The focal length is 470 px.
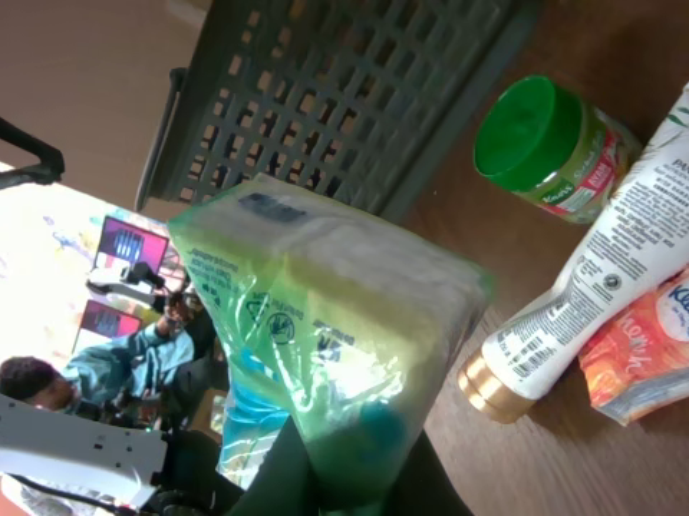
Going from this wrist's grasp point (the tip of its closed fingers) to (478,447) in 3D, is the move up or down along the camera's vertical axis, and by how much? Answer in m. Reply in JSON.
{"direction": "down", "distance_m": 0.100}

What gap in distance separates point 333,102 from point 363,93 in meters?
0.031

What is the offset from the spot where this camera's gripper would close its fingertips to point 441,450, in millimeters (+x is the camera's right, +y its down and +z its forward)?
(75, 115, 265)

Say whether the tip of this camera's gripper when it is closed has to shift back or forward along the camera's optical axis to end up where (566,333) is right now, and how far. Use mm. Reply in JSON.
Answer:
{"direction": "forward", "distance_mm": 152}

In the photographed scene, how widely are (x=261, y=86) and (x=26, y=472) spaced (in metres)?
0.424

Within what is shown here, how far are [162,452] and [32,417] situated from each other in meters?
0.129

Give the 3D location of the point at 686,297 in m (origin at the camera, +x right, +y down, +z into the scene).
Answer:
(0.160, 0.018, 0.213)

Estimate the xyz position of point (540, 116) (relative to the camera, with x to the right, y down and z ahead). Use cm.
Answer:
(11.1, -8.0, 26.2)

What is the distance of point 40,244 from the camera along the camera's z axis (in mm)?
2877

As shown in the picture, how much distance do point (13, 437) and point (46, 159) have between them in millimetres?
281

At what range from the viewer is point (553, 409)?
0.933 ft

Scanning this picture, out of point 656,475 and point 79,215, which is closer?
point 656,475

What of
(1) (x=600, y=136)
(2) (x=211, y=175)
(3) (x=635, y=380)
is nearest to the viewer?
(3) (x=635, y=380)

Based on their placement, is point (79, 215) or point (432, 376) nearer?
point (432, 376)

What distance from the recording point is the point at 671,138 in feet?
0.767

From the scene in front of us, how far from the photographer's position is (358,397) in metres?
0.063

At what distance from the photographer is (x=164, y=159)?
16.90 inches

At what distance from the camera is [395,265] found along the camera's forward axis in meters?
0.070

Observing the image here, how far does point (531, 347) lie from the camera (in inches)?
10.19

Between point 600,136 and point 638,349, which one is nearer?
point 638,349

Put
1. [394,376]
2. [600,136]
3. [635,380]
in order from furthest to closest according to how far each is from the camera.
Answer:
1. [600,136]
2. [635,380]
3. [394,376]

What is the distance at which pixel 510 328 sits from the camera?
0.276m

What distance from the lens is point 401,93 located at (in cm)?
46.7

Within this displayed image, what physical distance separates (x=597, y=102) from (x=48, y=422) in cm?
56.3

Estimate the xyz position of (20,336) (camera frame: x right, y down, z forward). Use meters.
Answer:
(-2.122, 0.513, 3.051)

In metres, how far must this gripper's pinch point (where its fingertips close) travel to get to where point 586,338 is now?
0.197

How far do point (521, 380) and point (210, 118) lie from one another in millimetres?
335
